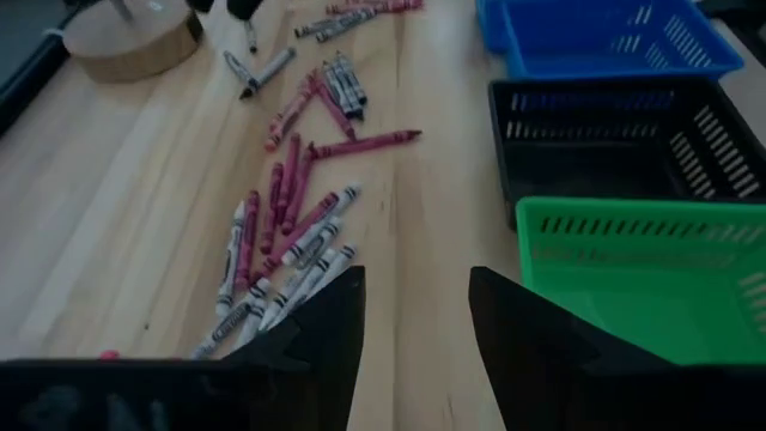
Q1. If a cloth were dragged sideways across the view toward the left, which would be the final one it met, the grey crayon at (341, 59) or the white crayon at (224, 301)?
A1. the white crayon

Q2. Imagine showing someone this image flipped left-to-right; which object would they see farther right, the grey crayon at (341, 59) or the white crayon at (224, 301)?
A2. the white crayon

Q3. Of the two sideways gaps around the pinkish crayon at (254, 199), is the gap to the left border the smaller one?
A3. yes

